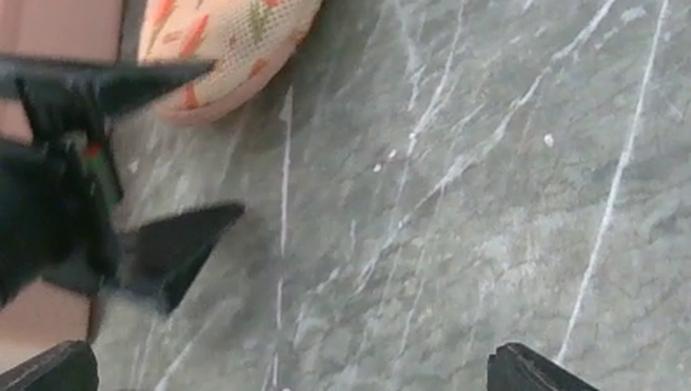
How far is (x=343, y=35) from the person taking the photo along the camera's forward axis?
418 mm

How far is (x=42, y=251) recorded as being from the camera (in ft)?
1.10

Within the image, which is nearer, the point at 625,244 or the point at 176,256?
the point at 625,244

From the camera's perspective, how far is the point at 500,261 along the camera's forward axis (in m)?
0.30

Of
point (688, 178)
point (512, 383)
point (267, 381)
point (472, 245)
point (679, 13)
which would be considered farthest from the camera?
point (267, 381)

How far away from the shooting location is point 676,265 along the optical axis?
0.25m

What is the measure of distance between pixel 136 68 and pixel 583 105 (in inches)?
7.51

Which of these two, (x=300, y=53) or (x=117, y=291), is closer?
(x=117, y=291)

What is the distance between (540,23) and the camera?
32.2cm

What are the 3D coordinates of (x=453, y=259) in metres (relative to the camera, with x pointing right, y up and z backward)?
(0.045, -0.028, -0.319)

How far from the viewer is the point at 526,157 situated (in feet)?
1.01

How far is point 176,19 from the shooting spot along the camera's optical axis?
47.3 cm

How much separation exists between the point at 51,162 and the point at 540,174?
21.0cm

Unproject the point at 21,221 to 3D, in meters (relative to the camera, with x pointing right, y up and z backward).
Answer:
(-0.143, -0.012, -0.327)

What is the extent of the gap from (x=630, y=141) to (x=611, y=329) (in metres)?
0.07

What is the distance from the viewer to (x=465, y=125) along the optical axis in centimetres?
33.6

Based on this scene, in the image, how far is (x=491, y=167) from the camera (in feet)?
1.04

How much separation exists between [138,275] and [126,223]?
173mm

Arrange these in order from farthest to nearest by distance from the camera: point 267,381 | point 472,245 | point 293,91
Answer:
point 293,91, point 267,381, point 472,245

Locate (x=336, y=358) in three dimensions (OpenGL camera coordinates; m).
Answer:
(-0.004, -0.078, -0.353)

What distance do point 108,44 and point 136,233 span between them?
26.2 centimetres

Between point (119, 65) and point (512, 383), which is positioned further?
point (119, 65)

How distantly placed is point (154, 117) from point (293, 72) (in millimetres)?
162
